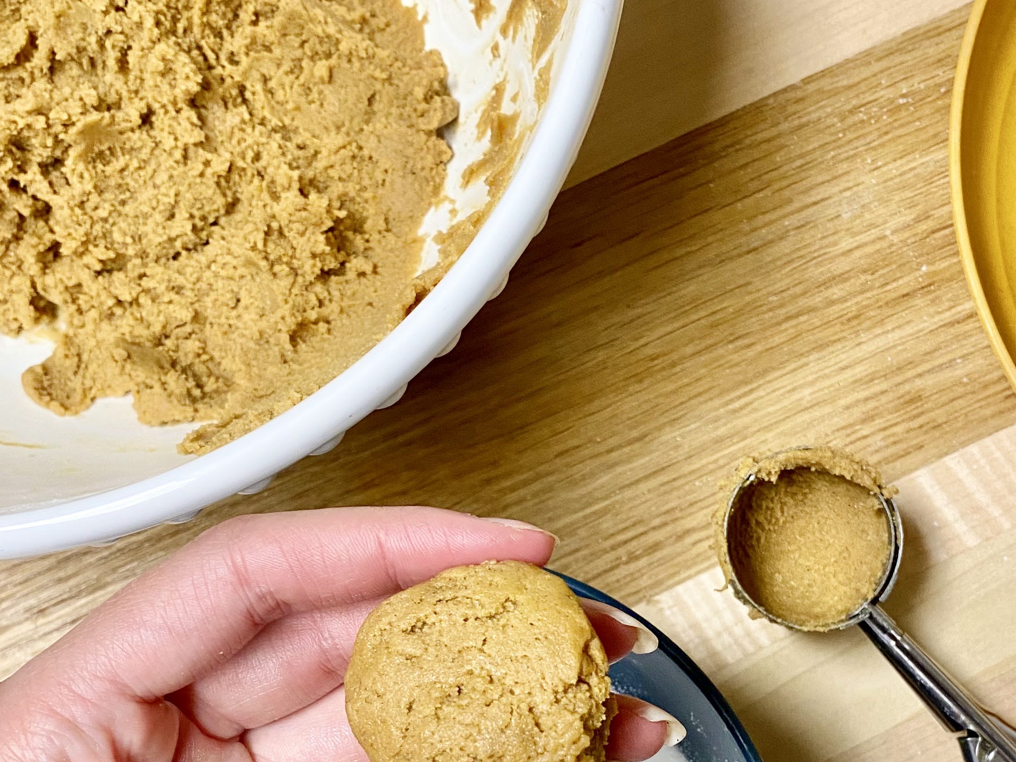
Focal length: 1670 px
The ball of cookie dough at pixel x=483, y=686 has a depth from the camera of 24 centimeters.
